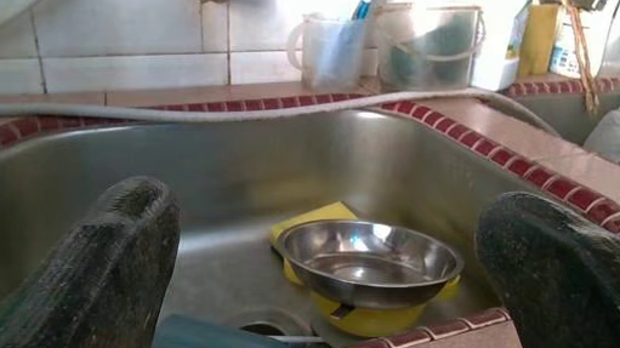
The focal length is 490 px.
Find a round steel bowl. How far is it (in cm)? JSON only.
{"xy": [368, 264], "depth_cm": 42.5}
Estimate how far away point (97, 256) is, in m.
0.068
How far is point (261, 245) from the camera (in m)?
0.525
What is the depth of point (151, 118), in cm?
44.9
